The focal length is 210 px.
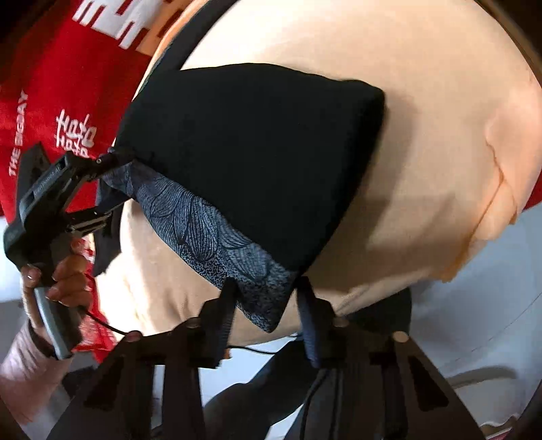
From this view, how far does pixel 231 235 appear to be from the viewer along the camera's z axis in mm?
119

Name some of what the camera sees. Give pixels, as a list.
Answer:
- pants [250,158]
- peach cloth [423,189]

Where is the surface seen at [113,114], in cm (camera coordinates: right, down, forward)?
(-30.4, -22.9, 28.2)

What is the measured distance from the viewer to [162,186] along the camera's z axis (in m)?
0.15

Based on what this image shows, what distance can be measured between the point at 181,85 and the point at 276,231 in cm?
16.3

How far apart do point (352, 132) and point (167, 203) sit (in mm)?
135

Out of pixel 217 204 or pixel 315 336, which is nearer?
pixel 315 336

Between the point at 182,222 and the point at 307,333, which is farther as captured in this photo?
the point at 182,222

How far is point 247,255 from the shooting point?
114 mm

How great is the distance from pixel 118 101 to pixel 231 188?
1.228 ft

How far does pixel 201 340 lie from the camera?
0.07 m

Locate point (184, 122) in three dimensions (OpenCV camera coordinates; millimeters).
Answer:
(-66, -86, 141)

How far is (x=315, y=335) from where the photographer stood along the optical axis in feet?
0.23

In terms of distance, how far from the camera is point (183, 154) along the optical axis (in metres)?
0.14

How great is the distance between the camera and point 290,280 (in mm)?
106

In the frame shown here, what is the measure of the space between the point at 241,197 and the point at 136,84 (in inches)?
14.23

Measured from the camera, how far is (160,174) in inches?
6.16

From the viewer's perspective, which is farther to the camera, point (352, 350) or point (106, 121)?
point (106, 121)
